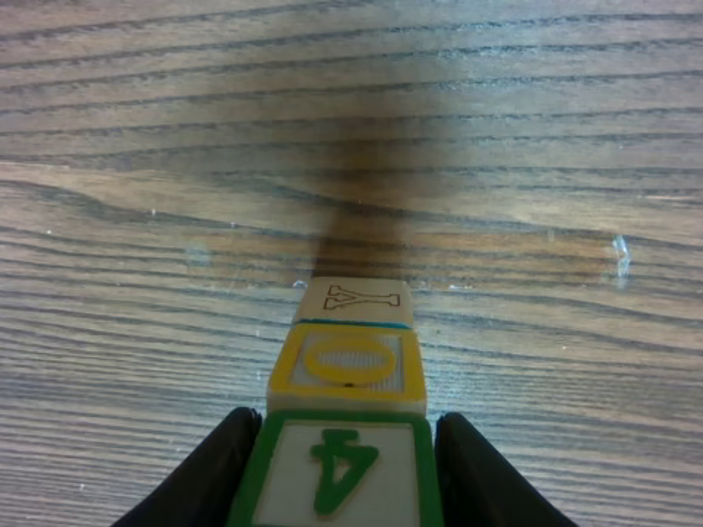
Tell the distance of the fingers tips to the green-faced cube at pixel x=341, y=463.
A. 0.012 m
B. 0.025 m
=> B.
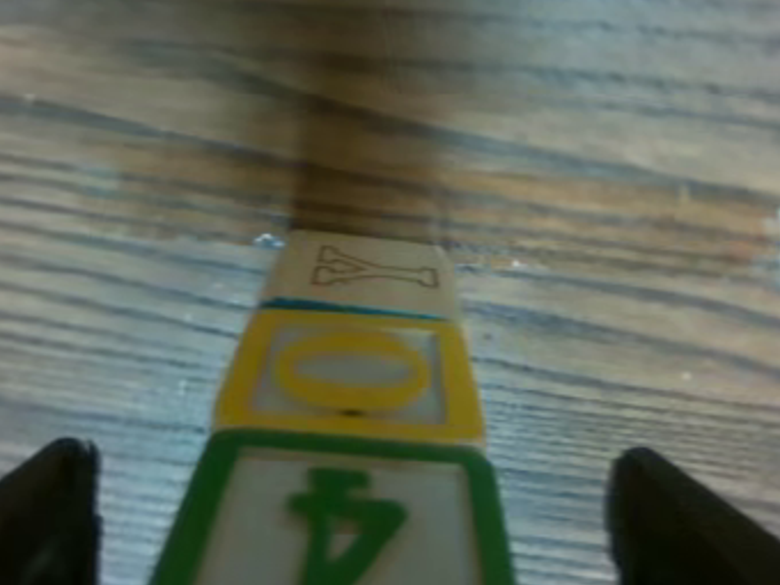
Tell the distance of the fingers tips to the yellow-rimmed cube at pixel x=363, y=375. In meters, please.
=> 0.016 m
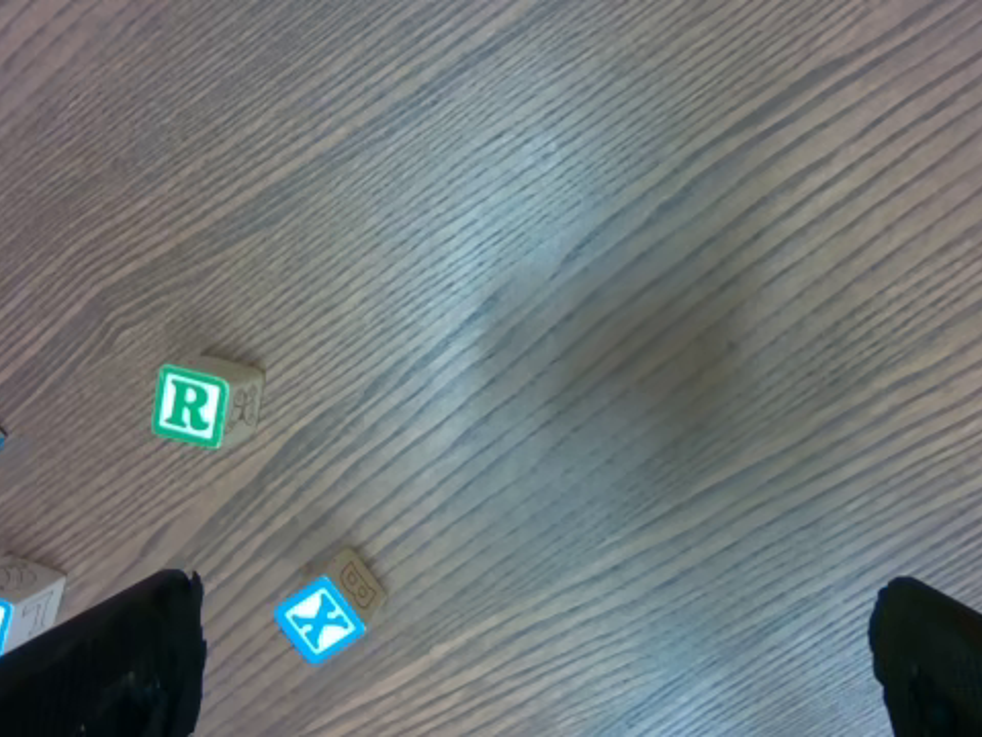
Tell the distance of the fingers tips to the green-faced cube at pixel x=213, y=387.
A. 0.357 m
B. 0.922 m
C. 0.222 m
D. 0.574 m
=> C.
